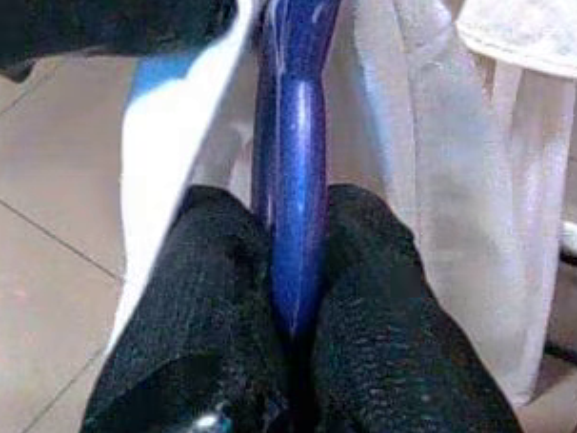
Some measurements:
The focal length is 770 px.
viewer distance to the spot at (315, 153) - 8 cm
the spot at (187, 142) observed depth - 9 cm
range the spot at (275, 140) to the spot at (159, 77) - 3 cm
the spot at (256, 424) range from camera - 6 cm
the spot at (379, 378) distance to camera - 6 cm
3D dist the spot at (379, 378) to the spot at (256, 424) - 1 cm
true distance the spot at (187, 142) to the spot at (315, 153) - 2 cm
